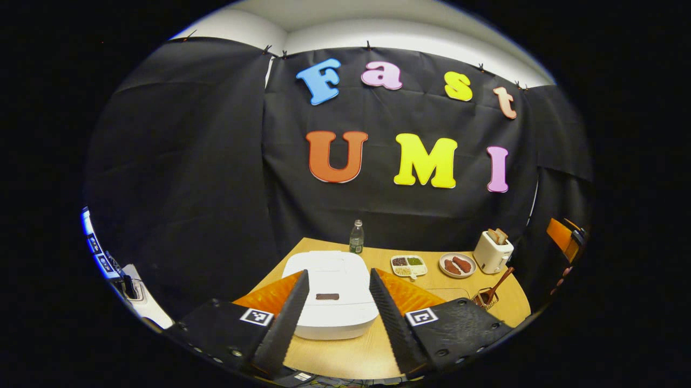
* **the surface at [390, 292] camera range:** 96 mm.
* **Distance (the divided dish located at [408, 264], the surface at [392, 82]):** 991 mm.
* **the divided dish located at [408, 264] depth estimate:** 631 mm.
